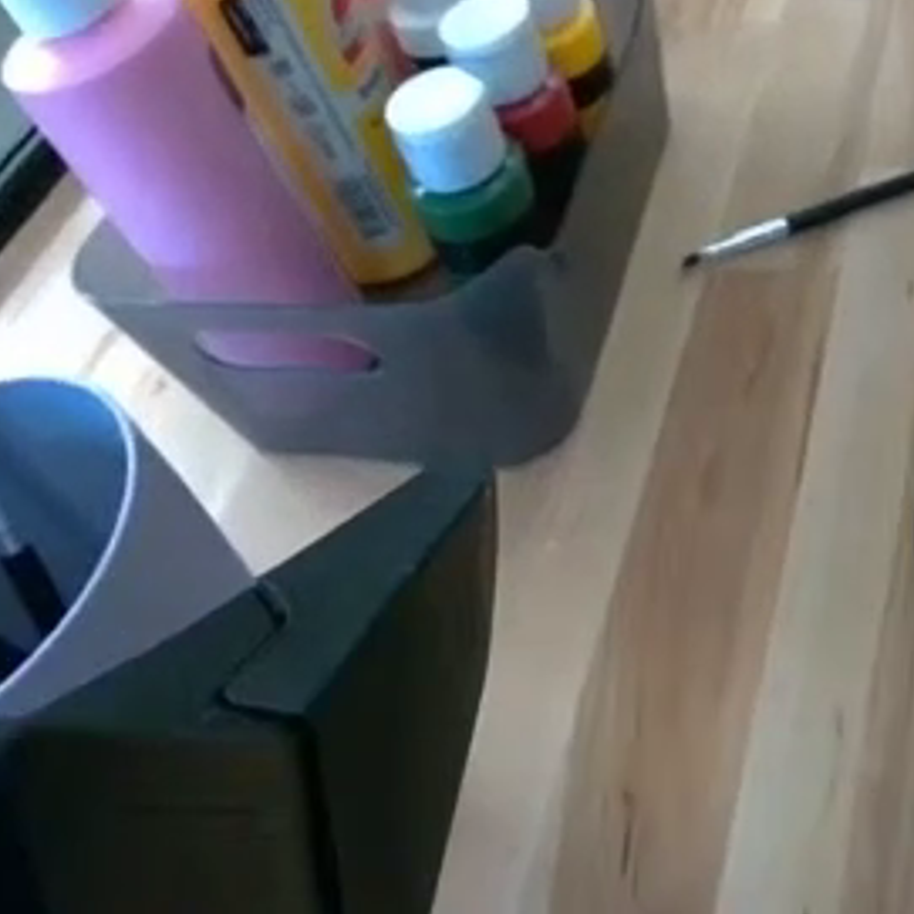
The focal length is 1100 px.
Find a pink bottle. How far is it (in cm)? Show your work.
Pixel: (109, 69)
Opposite edges: (76, 171), (223, 83)
Size in the image = √((223 − 76)² + (171 − 83)²) = 171 px
True size ≈ 4.4 cm
Depth = focal length × true size / size in the image = 1100 × 4.4 / 171 = 28.3 cm
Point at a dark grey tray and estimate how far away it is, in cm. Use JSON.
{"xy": [470, 392], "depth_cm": 29.9}
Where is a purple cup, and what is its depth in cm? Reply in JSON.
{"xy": [79, 490], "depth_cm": 22.2}
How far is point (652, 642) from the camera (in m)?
0.28
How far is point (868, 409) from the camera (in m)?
0.31
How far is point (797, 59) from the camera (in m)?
0.43
